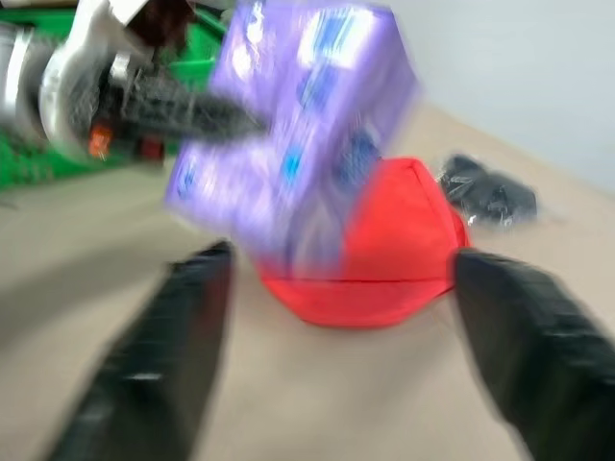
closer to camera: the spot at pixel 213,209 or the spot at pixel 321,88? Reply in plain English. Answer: Between the spot at pixel 213,209 and the spot at pixel 321,88, the lens is nearest to the spot at pixel 321,88.
